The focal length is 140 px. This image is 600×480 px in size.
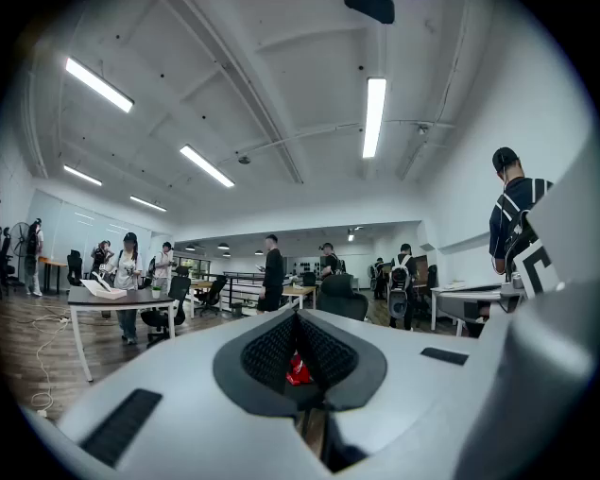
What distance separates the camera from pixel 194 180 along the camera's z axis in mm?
3351

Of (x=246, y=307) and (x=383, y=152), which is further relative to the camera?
(x=246, y=307)

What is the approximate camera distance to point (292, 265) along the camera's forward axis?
627.1 centimetres

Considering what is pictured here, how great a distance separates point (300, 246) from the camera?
6.04 m

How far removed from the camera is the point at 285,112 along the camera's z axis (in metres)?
1.80

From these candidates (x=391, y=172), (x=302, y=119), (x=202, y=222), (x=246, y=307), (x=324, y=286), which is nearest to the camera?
(x=324, y=286)

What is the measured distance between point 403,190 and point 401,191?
8.2 centimetres

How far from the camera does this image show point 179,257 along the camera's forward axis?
17.348ft

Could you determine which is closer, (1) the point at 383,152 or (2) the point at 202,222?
(1) the point at 383,152

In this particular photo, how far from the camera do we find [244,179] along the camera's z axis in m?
3.52

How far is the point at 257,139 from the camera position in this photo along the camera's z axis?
7.668 feet

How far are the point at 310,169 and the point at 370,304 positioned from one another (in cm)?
444.0

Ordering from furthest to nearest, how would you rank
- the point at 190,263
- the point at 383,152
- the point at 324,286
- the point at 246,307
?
the point at 190,263, the point at 246,307, the point at 383,152, the point at 324,286

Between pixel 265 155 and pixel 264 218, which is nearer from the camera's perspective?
pixel 265 155

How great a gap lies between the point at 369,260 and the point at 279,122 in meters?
5.61

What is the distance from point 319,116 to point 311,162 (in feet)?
3.66

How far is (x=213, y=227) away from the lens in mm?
4125

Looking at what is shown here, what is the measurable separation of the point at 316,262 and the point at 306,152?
4462mm

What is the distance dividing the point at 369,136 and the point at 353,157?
124.5 centimetres

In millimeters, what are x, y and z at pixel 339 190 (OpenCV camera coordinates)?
(946, -1183, 3223)

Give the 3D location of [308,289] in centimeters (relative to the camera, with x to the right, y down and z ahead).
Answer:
(20.5, 119.5, 331.4)

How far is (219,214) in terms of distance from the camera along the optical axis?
4.14 meters

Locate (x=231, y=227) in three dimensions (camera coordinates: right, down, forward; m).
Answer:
(-1.973, -0.370, 3.885)
